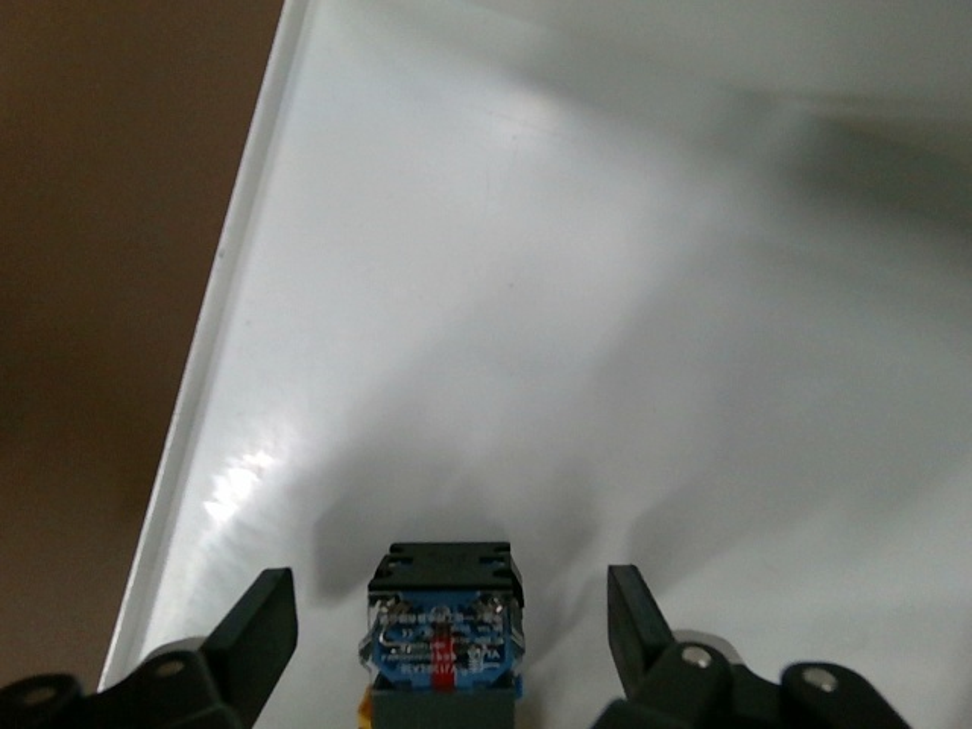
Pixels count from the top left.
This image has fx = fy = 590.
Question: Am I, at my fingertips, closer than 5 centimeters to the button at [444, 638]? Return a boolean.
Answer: True

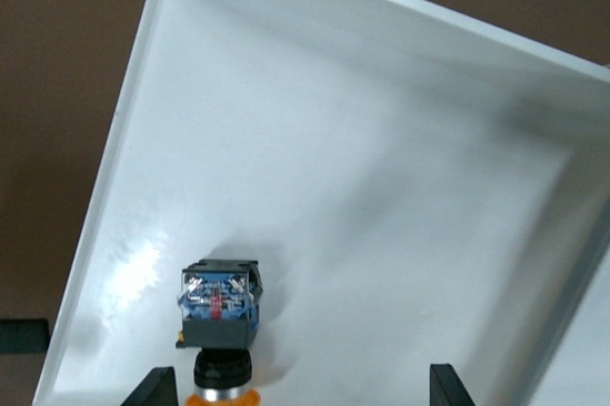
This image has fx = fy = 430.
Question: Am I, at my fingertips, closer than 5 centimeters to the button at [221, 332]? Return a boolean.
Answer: False

